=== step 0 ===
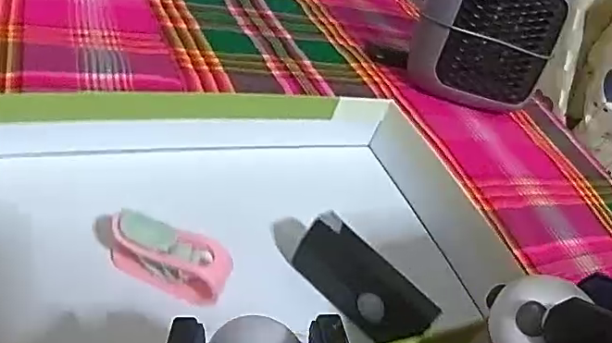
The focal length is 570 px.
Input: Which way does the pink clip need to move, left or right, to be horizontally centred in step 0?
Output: right
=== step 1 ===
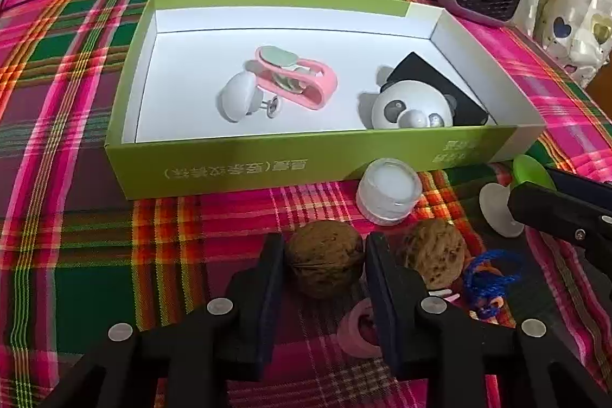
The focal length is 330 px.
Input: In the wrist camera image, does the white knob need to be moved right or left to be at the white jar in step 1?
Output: right
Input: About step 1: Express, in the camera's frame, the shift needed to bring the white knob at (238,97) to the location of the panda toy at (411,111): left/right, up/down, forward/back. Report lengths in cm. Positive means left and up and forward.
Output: (-9, -1, 1)
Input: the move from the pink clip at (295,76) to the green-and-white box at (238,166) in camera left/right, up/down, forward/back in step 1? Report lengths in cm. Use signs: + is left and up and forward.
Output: (2, -5, -5)
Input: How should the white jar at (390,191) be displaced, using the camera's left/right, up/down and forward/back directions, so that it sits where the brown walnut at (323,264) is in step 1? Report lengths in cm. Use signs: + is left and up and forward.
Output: (3, -2, -3)
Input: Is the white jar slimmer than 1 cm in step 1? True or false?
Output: False
